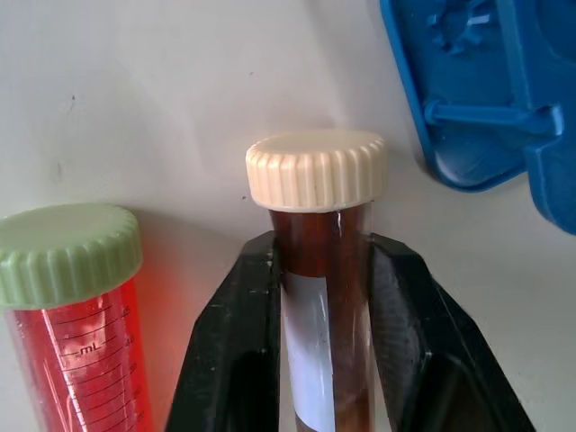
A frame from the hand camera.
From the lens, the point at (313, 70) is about 9.7cm away.
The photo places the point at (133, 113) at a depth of 9.3cm.
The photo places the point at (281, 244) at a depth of 8.7cm.
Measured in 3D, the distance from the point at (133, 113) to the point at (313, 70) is 4.9cm.
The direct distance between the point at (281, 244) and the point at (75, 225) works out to 5.0cm.
